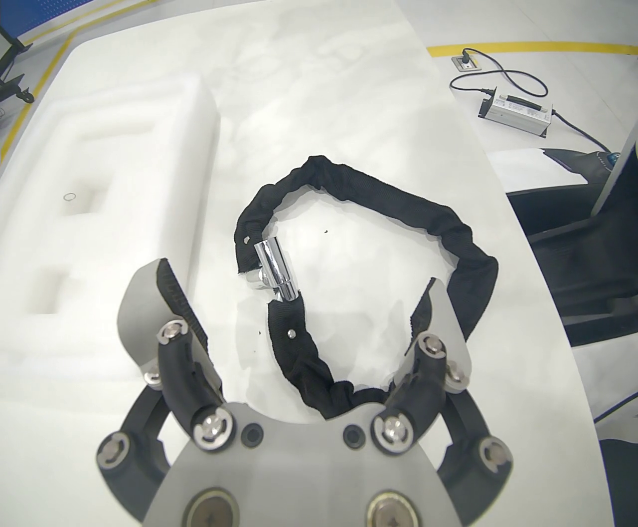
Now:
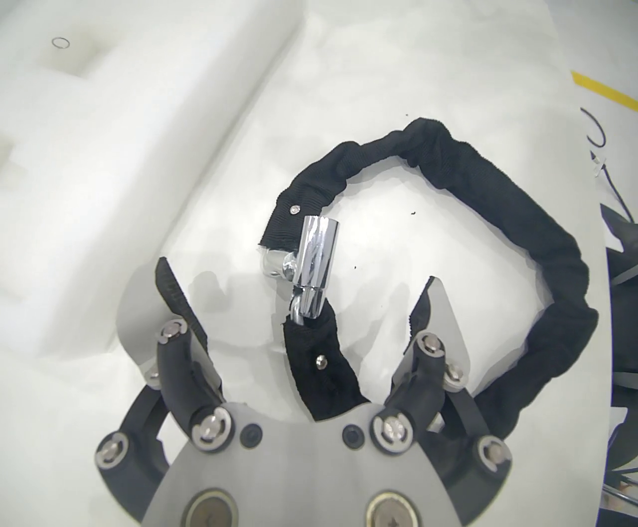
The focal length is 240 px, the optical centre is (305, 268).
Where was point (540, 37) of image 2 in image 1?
[405, 53]
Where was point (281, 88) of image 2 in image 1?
[213, 178]
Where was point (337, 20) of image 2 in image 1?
[241, 115]
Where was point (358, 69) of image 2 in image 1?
[263, 145]
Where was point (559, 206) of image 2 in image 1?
[447, 182]
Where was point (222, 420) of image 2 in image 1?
on the gripper
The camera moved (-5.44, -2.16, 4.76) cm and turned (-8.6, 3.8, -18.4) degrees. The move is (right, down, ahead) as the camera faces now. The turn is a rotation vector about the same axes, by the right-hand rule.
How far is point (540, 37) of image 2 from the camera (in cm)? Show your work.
Same point in image 1: (405, 53)
Lens distortion: too large to triangulate
Depth by eye ≈ 22.4 cm
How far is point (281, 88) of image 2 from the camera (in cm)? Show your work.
Same point in image 1: (213, 178)
Lens distortion: small
With the camera's turn undone = (213, 178) rotated by (8.6, -3.8, 18.4) degrees = (229, 101)
Parallax in x = 229 - 281 = -52 px
Pixels from centre = 229 - 305 = -76 px
Depth = (focal length · move right - pixels from centre · move ahead) / parallax = (240 · (-5.44) - (-76) · 4.76) / (-52) = (-1305.6 - (-361.76)) / (-52) = -943.84 / (-52) = 18.2 cm
